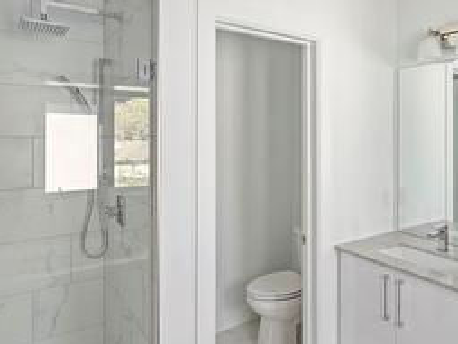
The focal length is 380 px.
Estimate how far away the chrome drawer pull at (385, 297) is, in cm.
195.7
